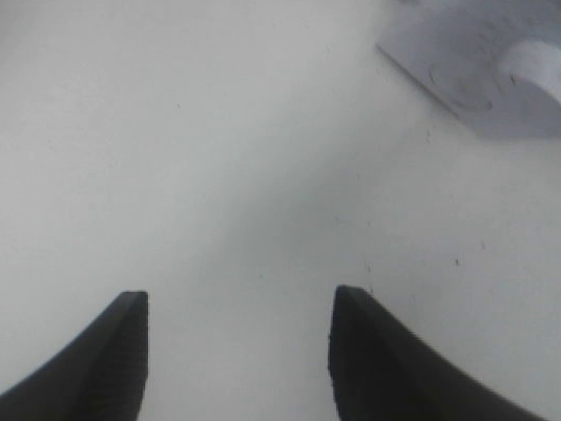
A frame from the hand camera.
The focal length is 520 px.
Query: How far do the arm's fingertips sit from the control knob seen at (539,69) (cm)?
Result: 16.1 cm
